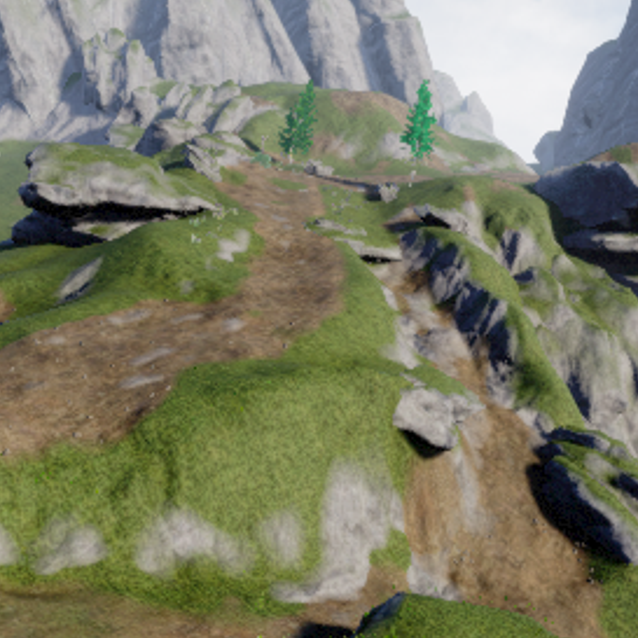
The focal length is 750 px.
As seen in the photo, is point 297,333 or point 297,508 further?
point 297,333

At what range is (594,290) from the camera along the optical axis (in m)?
61.1

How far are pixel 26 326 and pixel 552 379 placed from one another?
2907cm

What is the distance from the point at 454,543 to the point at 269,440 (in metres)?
10.2

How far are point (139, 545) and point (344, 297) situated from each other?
20.3m

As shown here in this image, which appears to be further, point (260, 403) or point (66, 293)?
point (66, 293)

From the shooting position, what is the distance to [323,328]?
40.4 meters

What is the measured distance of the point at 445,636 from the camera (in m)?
22.6

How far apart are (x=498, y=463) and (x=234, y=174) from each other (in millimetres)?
40295

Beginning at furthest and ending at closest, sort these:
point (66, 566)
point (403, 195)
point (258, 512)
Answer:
point (403, 195), point (258, 512), point (66, 566)

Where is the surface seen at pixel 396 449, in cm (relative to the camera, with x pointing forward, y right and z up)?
(3418, 360, -588)

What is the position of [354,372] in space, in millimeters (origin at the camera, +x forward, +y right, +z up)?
(33964, 1680, -2362)

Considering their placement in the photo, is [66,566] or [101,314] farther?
[101,314]

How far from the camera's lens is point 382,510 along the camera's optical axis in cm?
3290

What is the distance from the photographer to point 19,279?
47717mm

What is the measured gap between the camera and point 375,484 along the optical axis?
33051mm

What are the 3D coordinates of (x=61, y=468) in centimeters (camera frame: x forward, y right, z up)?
(2860, -930, -540)

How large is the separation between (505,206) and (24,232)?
41.1 metres

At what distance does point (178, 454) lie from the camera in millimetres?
29696

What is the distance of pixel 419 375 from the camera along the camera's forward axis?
3622 centimetres

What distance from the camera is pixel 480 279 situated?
53.5 meters

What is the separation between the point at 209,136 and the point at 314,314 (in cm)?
3917

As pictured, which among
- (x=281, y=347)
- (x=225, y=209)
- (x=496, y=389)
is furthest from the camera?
(x=225, y=209)
